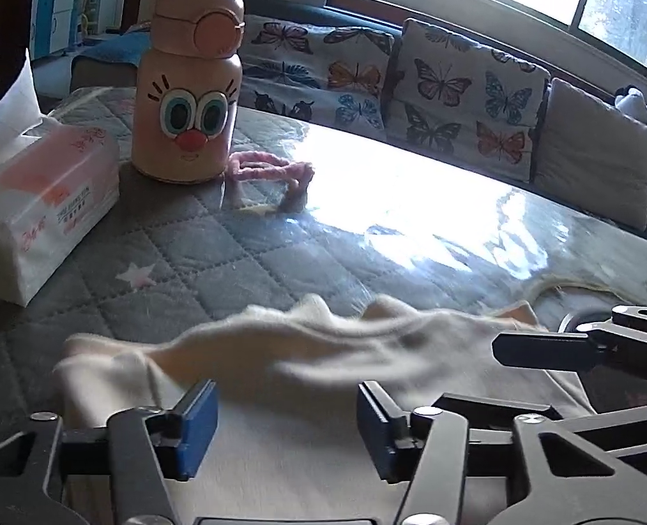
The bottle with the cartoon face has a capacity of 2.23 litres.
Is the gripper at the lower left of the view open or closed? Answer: Open
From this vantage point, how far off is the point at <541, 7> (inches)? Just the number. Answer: 89.7
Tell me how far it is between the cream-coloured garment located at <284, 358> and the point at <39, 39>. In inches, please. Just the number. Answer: 128.5
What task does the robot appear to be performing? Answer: Handling or folding cloth
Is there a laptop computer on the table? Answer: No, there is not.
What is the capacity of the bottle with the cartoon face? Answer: 2.23 litres
